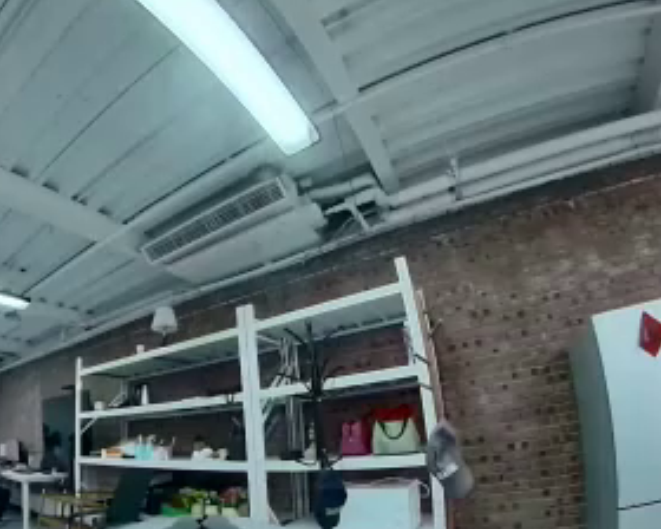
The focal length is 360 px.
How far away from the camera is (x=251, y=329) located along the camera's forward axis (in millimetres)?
2209

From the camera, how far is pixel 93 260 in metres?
2.985

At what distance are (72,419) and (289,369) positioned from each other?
262.4 centimetres

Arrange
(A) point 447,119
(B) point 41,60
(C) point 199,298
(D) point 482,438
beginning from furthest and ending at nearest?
(C) point 199,298 → (A) point 447,119 → (D) point 482,438 → (B) point 41,60

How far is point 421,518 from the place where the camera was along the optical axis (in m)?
1.860

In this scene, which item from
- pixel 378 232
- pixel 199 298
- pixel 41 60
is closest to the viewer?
pixel 41 60

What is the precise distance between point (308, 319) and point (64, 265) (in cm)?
260.9

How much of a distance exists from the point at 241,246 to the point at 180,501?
6.940 feet

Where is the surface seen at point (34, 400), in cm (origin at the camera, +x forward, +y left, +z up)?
(396.4, 451.4, -202.4)

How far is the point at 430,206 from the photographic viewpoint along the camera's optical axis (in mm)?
2529

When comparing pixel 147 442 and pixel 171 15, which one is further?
pixel 147 442

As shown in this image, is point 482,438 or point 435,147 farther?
point 435,147

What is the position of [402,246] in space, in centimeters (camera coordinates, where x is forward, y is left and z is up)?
(279.4, -53.2, 13.4)

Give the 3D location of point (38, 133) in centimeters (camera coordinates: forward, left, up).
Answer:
(163.5, 161.8, 88.2)

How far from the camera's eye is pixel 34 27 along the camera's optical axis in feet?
3.785

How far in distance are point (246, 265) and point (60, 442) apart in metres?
3.061

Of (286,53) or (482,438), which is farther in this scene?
(482,438)

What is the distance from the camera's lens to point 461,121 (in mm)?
2467

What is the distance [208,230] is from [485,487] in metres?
2.517

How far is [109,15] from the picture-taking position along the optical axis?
4.211 feet

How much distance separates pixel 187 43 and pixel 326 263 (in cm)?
200.2

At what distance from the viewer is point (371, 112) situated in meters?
2.278

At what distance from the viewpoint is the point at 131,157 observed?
2.061 m
